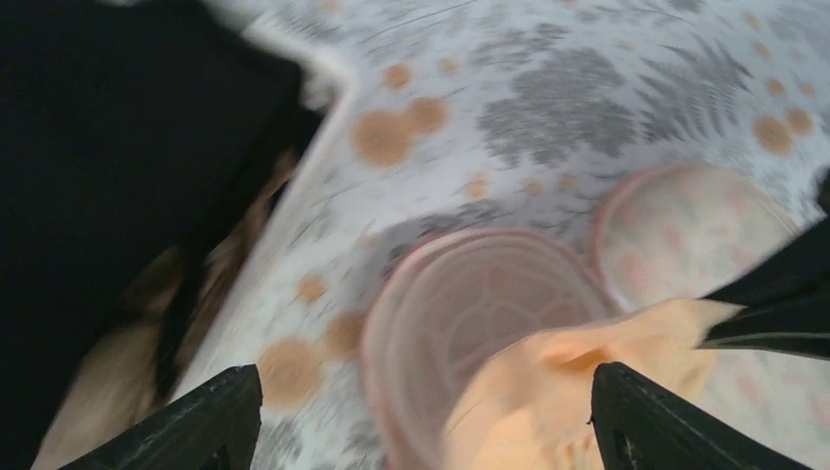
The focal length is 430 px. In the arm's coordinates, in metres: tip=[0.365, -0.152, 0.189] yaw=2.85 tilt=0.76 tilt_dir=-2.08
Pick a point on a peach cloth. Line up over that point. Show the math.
Peach cloth: at (517, 426)
Where the gripper would land: (369, 373)
Offset right in the image ≈ 0.060 m
Offset up in the image ≈ -0.022 m
Image right, in the arm's axes = (cos(yaw), sin(yaw)) = (cos(2.85), sin(2.85)) = (-0.958, 0.287)
Image up, in the arm's axes = (-sin(yaw), cos(yaw)) = (-0.287, -0.958)
Move = offset right · image right + offset up · image up = 0.060 · (-0.958, 0.287) + (-0.022) · (-0.287, -0.958) = (-0.051, 0.038) m
New position = tip + move = (0.365, -0.152) + (-0.051, 0.038) = (0.314, -0.114) m
Distance to move = √((-0.051)² + 0.038²) = 0.064 m
Lined up already (within 0.02 m)? 0.064 ≥ 0.02, so no
